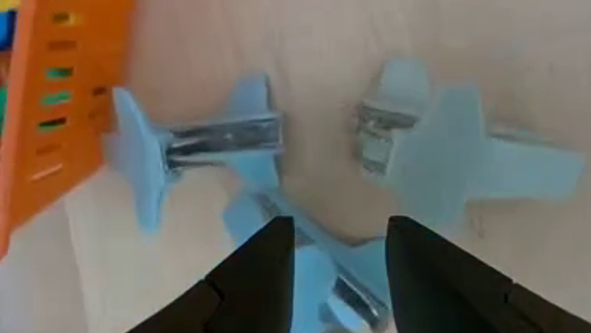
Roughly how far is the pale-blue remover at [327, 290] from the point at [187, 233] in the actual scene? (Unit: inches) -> 2.2 in
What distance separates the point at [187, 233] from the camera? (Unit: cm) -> 18.0 cm
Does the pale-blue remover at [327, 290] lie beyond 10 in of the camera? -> No
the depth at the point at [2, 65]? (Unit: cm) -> 18.1 cm
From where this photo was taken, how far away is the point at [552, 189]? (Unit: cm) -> 13.7 cm
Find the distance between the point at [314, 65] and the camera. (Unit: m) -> 0.157 m
